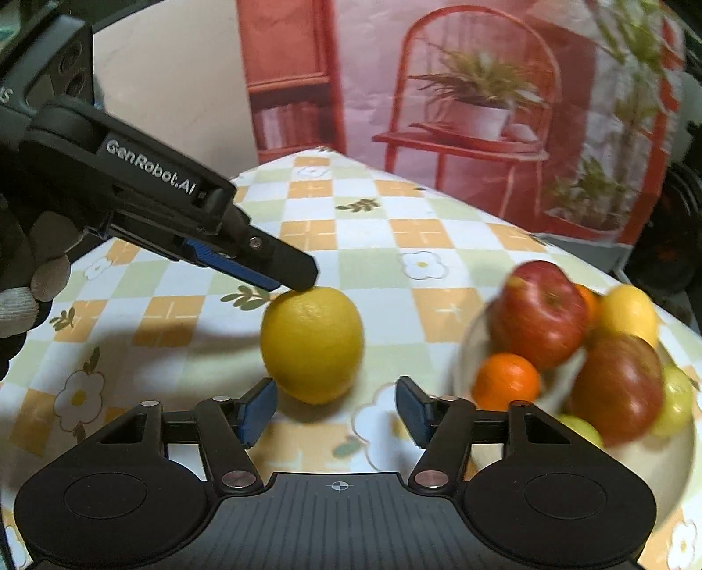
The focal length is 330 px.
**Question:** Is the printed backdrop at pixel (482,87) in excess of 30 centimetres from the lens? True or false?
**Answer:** true

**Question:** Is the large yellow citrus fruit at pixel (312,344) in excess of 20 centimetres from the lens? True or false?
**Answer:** false

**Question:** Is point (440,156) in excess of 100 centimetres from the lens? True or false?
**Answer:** false

